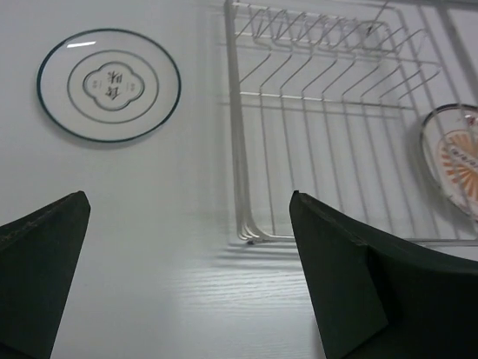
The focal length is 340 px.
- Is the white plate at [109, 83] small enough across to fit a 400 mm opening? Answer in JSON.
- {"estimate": true}
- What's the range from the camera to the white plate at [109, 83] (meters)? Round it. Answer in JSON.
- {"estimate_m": 0.45}
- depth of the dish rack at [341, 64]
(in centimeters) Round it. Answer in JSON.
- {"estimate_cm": 54}
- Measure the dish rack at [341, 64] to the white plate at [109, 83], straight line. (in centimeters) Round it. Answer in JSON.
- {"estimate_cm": 36}
